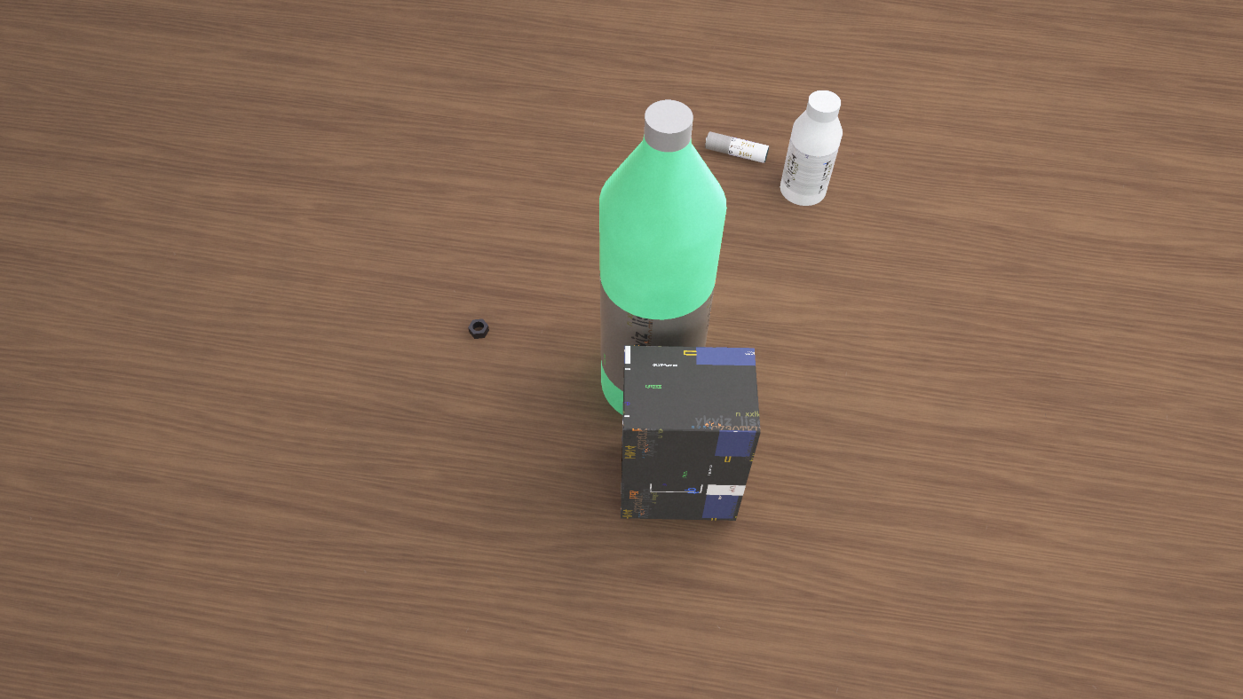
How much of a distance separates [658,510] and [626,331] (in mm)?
151

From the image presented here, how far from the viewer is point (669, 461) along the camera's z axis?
68.3 cm

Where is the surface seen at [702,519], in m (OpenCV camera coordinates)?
(0.066, 0.139, 0.768)

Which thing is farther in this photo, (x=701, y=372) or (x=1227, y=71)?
(x=1227, y=71)

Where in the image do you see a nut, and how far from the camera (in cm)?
(476, 325), 87.0 cm

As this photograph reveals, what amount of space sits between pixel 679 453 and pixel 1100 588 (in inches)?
14.22

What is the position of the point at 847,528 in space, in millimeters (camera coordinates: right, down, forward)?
(184, 146, 767)

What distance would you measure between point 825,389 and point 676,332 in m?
0.200

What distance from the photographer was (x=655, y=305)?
676 mm

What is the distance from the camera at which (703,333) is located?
29.22 inches

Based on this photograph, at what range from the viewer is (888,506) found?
2.554 ft

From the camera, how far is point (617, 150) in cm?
100.3

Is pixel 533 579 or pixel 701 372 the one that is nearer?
pixel 701 372

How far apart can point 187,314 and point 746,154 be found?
0.572 metres

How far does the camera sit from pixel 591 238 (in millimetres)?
935

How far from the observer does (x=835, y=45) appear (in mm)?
1102

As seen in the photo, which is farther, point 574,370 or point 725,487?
point 574,370

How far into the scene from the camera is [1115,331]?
879mm
